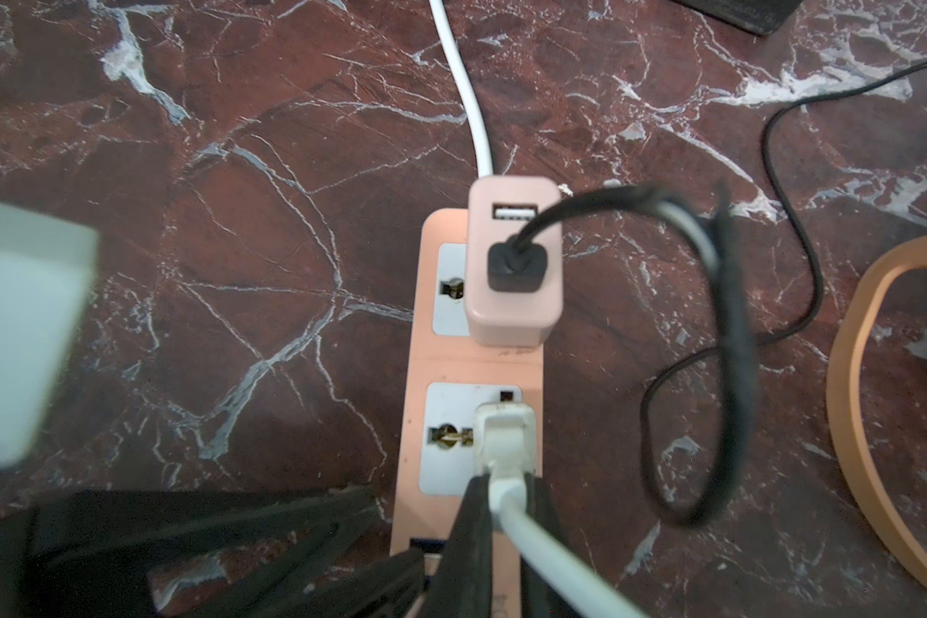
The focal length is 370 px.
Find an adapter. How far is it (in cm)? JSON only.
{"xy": [512, 291], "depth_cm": 9.4}
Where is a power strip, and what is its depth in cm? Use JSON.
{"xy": [457, 371], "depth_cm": 13.3}
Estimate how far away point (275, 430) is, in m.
0.156
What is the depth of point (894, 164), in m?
0.192
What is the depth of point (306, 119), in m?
0.195
